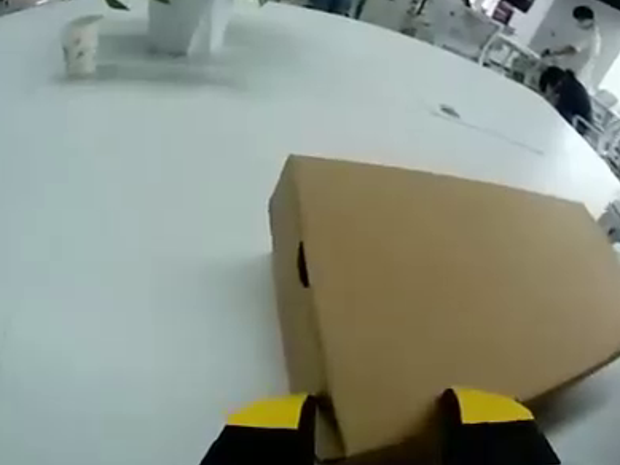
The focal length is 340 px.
How distant is the spot at pixel x=346, y=185 from the wide white table at x=85, y=246?
(A) 0.20 metres (B) 0.14 metres (C) 0.30 metres

(A) 0.20 metres

Estimate the depth separation of the wide white table at x=85, y=246 relative to the spot at pixel x=563, y=339.
(A) 0.02 metres (B) 0.08 metres (C) 0.04 metres

(B) 0.08 metres

Say how far the spot at pixel x=600, y=346 is from the spot at pixel x=251, y=96.
(A) 0.45 metres (B) 0.21 metres

(A) 0.45 metres

Report the point-to-point distance between the spot at pixel x=598, y=5 and the spot at pixel x=563, y=339.
(A) 6.97 metres (B) 14.58 metres

(A) 6.97 metres

is the camera less than 0.15 metres away from the spot at pixel x=426, y=381
(A) No (B) Yes

(B) Yes

Need the camera-distance difference: the spot at pixel x=598, y=5 minus the spot at pixel x=251, y=96.
(A) 2.78 metres (B) 4.15 metres

(A) 2.78 metres

